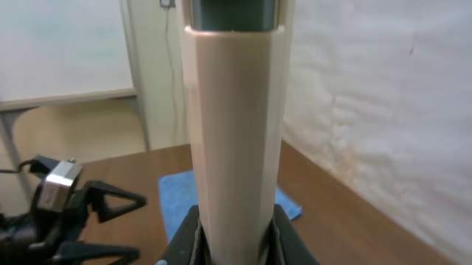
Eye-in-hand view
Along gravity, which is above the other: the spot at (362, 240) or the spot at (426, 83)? The spot at (426, 83).
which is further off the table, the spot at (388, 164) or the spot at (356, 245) The spot at (388, 164).
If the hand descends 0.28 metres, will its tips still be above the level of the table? Yes.
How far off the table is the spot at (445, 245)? Around 0.018 metres.
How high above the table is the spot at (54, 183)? Around 0.267 metres.
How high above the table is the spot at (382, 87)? Around 0.284 metres.
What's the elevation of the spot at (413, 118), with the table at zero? Around 0.237 metres.
